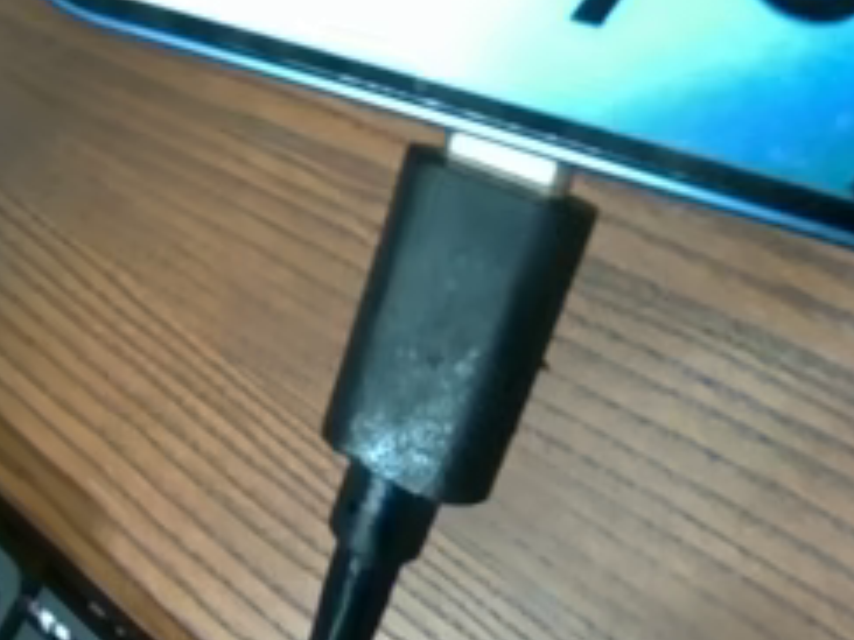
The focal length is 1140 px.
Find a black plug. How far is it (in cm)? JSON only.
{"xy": [484, 239], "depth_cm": 7.3}
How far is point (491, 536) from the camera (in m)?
0.30
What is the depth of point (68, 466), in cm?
35.8
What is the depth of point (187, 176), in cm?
33.6
